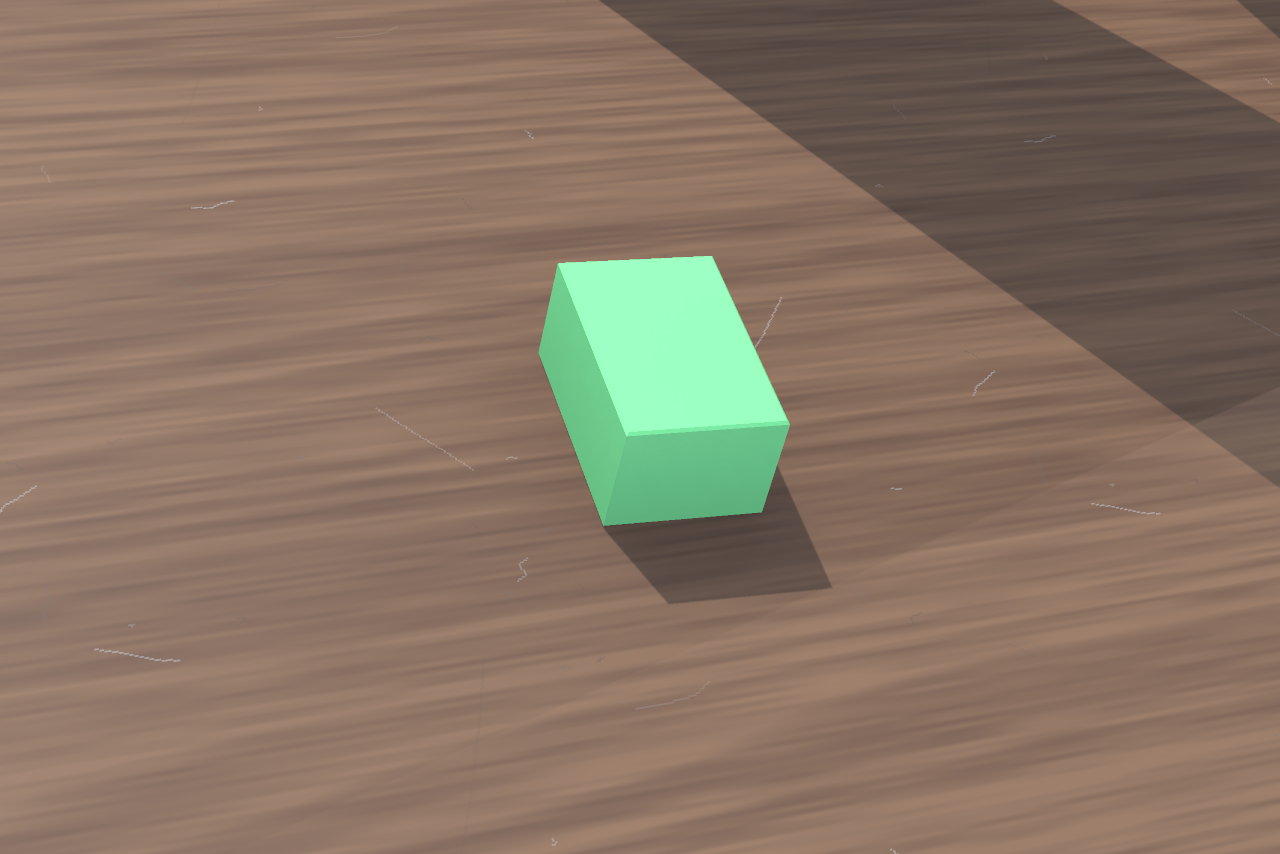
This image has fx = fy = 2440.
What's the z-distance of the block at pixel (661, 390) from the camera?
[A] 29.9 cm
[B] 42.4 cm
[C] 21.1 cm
B
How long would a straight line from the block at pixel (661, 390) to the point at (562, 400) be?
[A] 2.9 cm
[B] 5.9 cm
A
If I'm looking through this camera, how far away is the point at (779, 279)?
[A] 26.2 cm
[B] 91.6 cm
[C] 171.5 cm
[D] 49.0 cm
D
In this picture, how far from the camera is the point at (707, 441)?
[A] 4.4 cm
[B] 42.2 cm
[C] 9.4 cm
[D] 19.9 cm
B
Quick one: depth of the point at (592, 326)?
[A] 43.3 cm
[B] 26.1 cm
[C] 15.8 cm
A
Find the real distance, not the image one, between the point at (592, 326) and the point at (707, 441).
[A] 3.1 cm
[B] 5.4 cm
A
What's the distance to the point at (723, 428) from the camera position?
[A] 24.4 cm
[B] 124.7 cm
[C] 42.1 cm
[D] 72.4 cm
C
